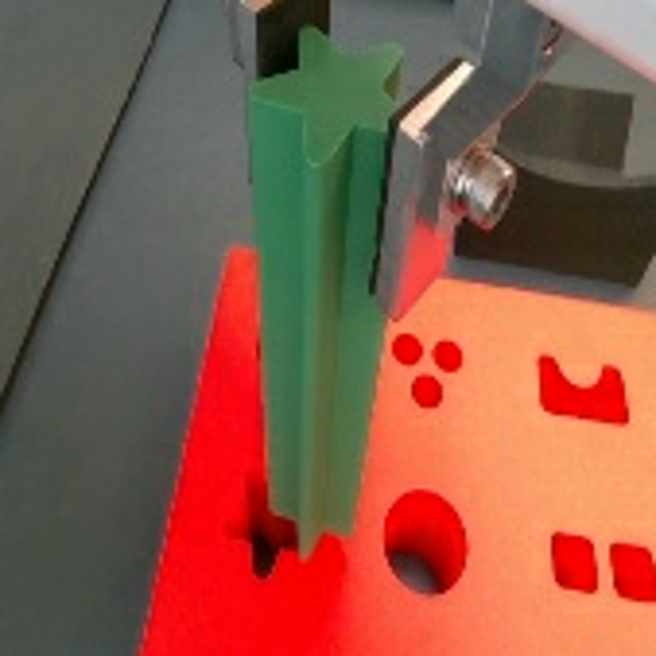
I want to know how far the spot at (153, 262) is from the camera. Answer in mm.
386 mm
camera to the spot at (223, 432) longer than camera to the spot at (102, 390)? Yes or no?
no
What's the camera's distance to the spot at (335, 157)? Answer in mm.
120 mm
